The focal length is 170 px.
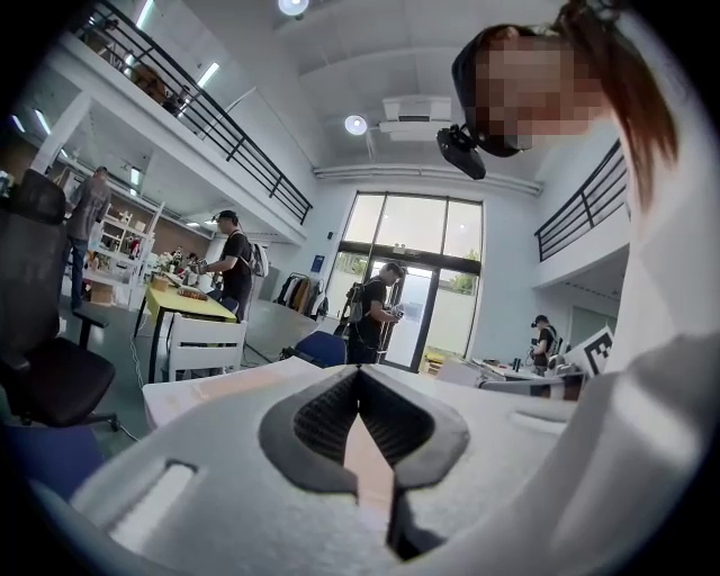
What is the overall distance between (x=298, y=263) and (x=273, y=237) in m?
1.37

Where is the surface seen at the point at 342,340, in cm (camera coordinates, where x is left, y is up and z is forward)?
(13.9, -47.6, 137.5)

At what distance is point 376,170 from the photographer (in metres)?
4.07

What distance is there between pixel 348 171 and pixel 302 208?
170.5 cm

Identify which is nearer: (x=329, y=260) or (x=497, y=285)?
(x=497, y=285)

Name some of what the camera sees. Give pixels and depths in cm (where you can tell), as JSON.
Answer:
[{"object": "black office chair", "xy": [46, 367]}, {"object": "white chair", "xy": [201, 348]}, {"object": "yellow table", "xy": [185, 299]}, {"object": "pale table", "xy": [214, 388], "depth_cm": 36.0}]

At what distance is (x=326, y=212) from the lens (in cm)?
467.4

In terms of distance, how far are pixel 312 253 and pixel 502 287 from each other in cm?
458.9

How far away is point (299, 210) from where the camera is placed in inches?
177.30

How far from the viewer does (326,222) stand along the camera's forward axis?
180.03 inches

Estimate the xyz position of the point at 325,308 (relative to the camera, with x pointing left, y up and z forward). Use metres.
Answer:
(0.743, -0.562, 3.699)

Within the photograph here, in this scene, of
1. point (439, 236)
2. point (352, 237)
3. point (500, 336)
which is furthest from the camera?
point (352, 237)

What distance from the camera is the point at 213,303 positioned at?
1357mm

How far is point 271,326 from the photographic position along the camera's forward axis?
112.27 inches

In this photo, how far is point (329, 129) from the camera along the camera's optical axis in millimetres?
4041

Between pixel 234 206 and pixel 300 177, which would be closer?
pixel 234 206

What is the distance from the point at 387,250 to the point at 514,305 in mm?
3111

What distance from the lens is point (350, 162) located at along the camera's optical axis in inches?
179.85
